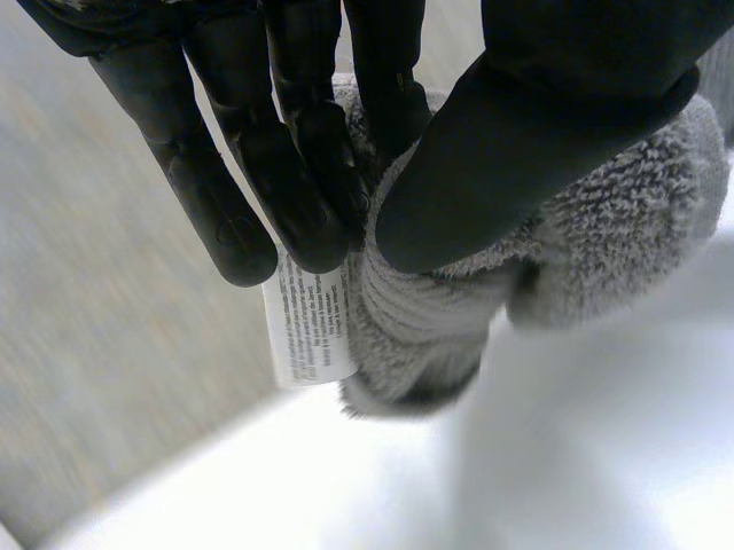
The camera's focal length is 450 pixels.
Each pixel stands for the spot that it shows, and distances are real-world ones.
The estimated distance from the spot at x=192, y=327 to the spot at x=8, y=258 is 20.9 cm.
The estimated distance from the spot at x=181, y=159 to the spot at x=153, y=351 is 48.8 cm.
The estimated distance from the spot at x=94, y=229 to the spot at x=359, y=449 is 39.0 cm.
